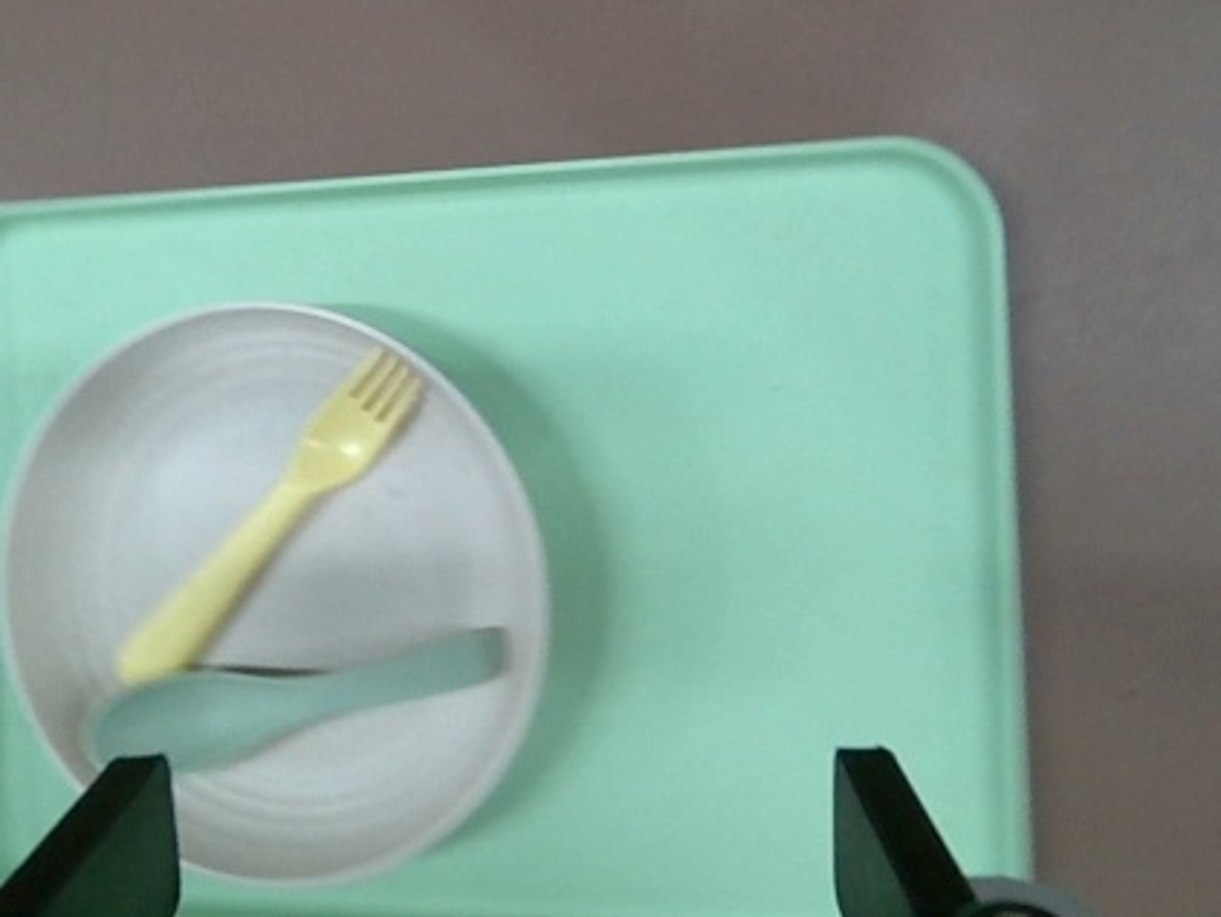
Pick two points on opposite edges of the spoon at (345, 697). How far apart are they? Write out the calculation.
Real size ≈ 14.9 cm
Opposite edges: (84, 735), (496, 676)
Apparent size = √((496 − 84)² + (735 − 676)²) = 416 px
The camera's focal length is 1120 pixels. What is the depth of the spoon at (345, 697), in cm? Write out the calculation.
Distance = focal length × real size / apparent size = 1120 × 14.9 / 416 = 40.1 cm
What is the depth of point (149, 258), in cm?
40.8
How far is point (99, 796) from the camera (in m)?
0.135
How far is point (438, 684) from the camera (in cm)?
37.4
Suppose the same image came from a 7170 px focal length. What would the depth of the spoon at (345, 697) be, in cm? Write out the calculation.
Distance = focal length × real size / apparent size = 7170 × 14.9 / 416 = 256.8 cm
